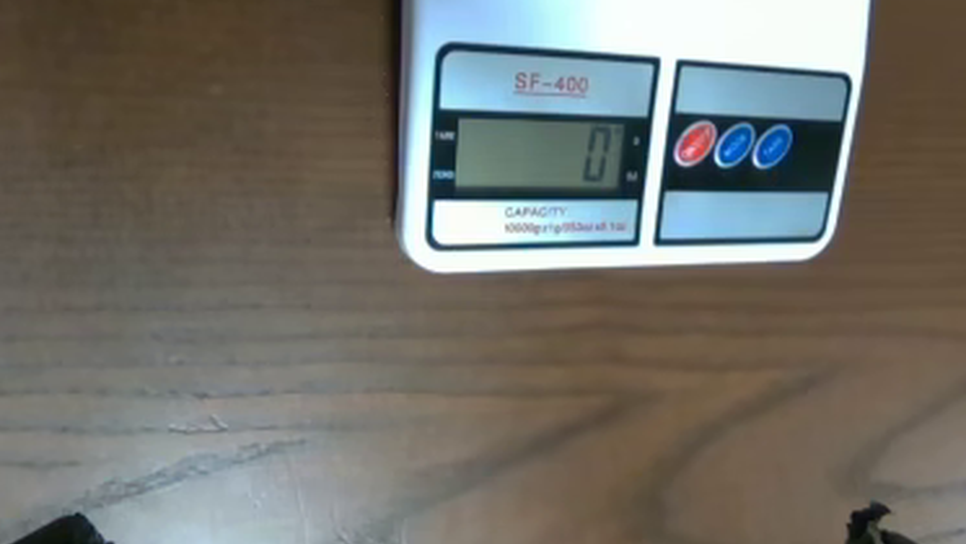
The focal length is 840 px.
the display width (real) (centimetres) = 2
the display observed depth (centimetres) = 23
